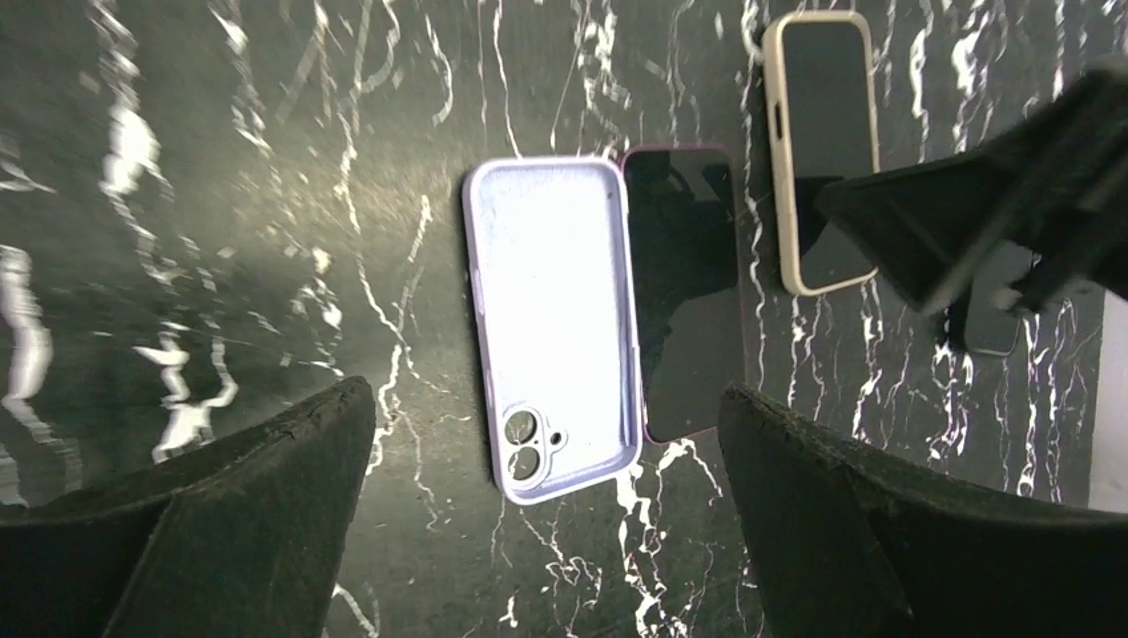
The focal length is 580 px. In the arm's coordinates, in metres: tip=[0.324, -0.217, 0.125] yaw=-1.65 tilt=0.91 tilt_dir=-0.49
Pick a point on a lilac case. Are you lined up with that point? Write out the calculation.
Lilac case: at (546, 202)
Going straight down, the gripper lands at: (433, 350)
Error right in the image ≈ 0.050 m
Error up in the image ≈ 0.064 m
Image right, in the arm's axes = (cos(yaw), sin(yaw)) = (cos(-1.65), sin(-1.65)) = (-0.079, -0.997)
Image up, in the arm's axes = (-sin(yaw), cos(yaw)) = (0.997, -0.079)
Move = error right · image right + error up · image up = 0.050 · (-0.079, -0.997) + 0.064 · (0.997, -0.079) = (0.060, -0.055) m
Target = tip + move = (0.324, -0.217) + (0.060, -0.055) = (0.384, -0.272) m
Length of the move = √(0.060² + (-0.055)²) = 0.081 m
Lined up (within 0.02 m)? 0.081 ≥ 0.02, so no
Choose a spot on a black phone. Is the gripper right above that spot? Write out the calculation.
Black phone: at (985, 326)
Going straight down, the gripper lands at: (433, 350)
Error right in the image ≈ 0.401 m
Error up in the image ≈ -0.001 m
Image right, in the arm's axes = (cos(yaw), sin(yaw)) = (cos(-1.65), sin(-1.65)) = (-0.079, -0.997)
Image up, in the arm's axes = (-sin(yaw), cos(yaw)) = (0.997, -0.079)
Move = error right · image right + error up · image up = 0.401 · (-0.079, -0.997) + (-0.001) · (0.997, -0.079) = (-0.033, -0.400) m
Target = tip + move = (0.324, -0.217) + (-0.033, -0.400) = (0.291, -0.617) m
Length of the move = √((-0.033)² + (-0.400)²) = 0.401 m
Lined up (within 0.02 m)? 0.401 ≥ 0.02, so no
